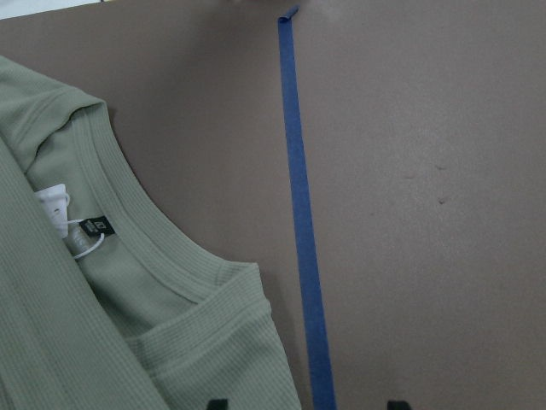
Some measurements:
spatial distance the surface at [316, 209] to the surface at [420, 257] ... 5.8 centimetres
depth reading for the surface at [309, 208] ... 21.8 centimetres
the surface at [496, 27] or the surface at [316, 209] in front ... the surface at [316, 209]
more remote of the surface at [452, 157] and the surface at [449, 323] ... the surface at [452, 157]
the surface at [420, 257] distance from viewpoint ... 19.8 centimetres
the surface at [91, 322] depth estimate ... 20.1 centimetres
